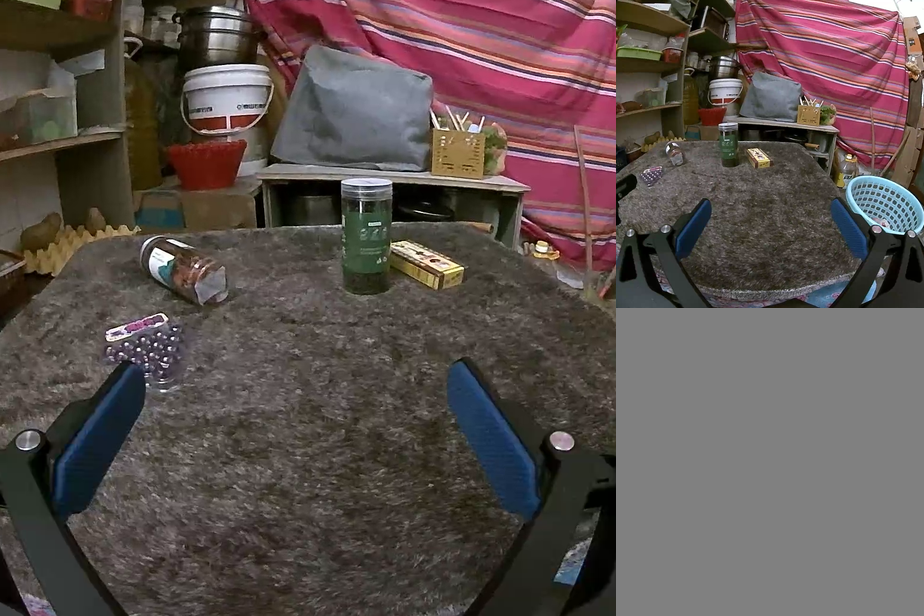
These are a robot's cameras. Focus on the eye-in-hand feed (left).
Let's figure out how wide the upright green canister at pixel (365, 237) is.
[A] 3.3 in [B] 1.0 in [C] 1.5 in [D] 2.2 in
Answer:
D
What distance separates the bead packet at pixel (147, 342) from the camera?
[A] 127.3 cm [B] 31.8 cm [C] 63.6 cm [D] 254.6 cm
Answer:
B
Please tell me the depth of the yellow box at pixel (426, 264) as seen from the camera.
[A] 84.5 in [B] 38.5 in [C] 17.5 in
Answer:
C
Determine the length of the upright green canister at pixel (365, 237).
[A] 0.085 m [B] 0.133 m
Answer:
B
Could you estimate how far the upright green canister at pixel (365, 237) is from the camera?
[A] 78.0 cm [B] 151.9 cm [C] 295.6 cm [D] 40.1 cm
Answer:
D
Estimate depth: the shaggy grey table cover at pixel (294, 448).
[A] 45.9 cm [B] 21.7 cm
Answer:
B
